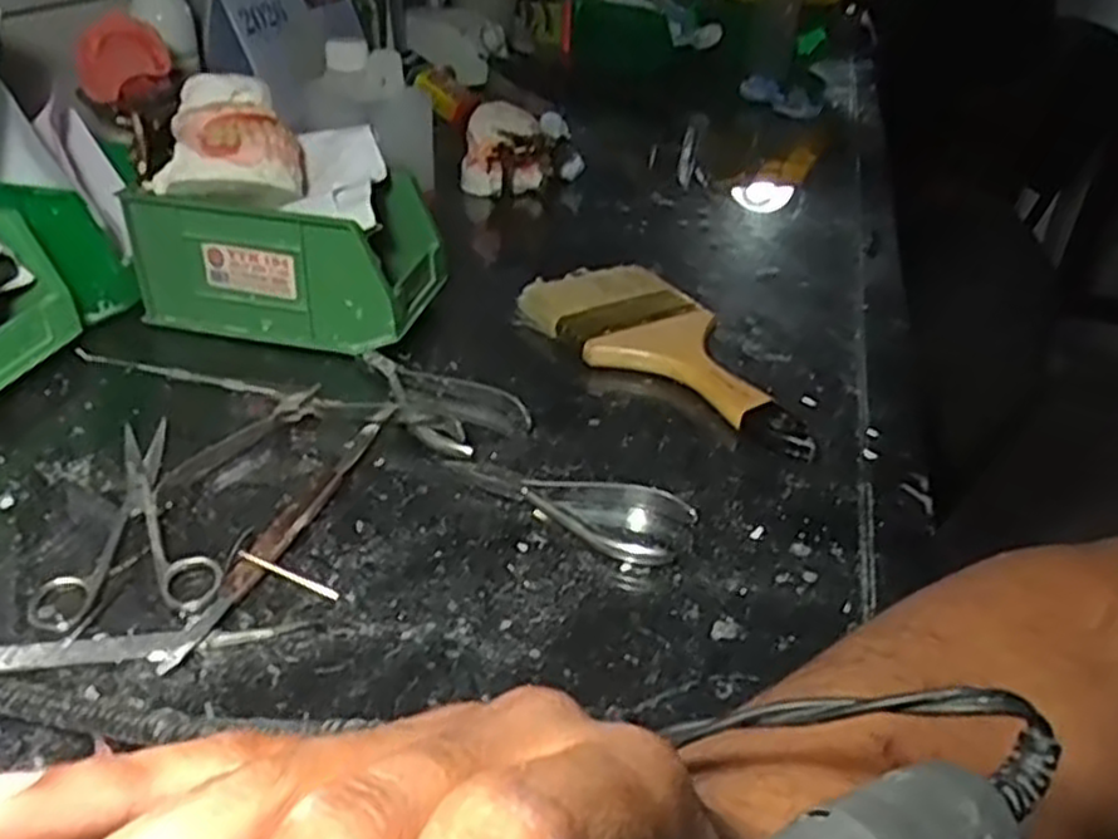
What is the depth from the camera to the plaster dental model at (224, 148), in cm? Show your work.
Opposite edges: (143, 185), (305, 185)
True size across the line of sight: about 9.3 cm
Size in pixels = 305 - 143 = 162 px
Focal length: about 900 px
Depth = focal length * true size / size in pixels = 900 * 9.3 / 162 = 51.7 cm
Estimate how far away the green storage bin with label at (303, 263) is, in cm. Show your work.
Opposite edges: (136, 278), (444, 258)
True size across the line of sight: about 19.7 cm
Size in pixels = sqrt((444 - 136)^2 + (278 - 258)^2) = 309 px
Depth = focal length * true size / size in pixels = 900 * 19.7 / 309 = 57.4 cm
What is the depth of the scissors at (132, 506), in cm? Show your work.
Opposite edges: (164, 418), (46, 632)
True size across the line of sight: about 11.1 cm
Size in pixels = sqrt((164 - 46)^2 + (632 - 418)^2) = 244 px
Depth = focal length * true size / size in pixels = 900 * 11.1 / 244 = 40.9 cm
